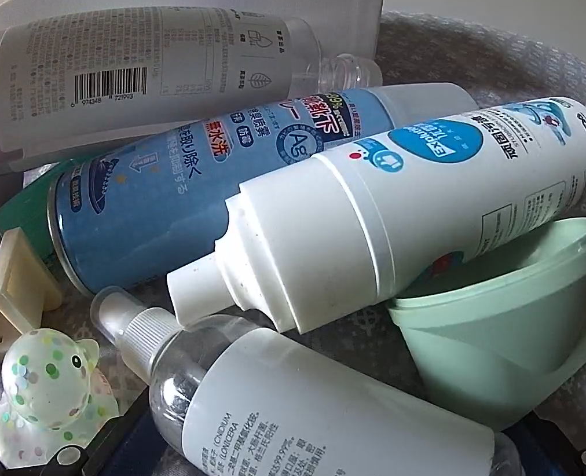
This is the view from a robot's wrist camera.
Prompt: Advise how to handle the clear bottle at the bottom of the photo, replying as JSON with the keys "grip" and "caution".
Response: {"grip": "Hold it gently around the middle of its body", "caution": "Avoid pressing the nozzle or squeezing hard enough to dent the bottle"}

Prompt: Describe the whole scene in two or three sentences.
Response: Several bottles and a blue can lie on their sides, piled close together on a grey patterned surface. A pale green bowl-like container sits on the right, and a clear toy with colourful dots is at the lower left. Parts of a dark gripper show along the bottom edge.

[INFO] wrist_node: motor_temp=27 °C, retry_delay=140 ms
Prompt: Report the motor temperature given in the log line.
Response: The motor temperature is 27 °C.

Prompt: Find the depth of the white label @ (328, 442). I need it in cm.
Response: 6.0 cm

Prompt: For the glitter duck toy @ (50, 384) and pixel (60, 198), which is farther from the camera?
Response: Pixel (60, 198)

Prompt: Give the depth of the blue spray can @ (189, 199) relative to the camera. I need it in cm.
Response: 11.8 cm

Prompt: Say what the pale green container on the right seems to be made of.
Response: It seems to be made of plastic.

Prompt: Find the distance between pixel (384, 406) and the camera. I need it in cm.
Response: 6.6 cm

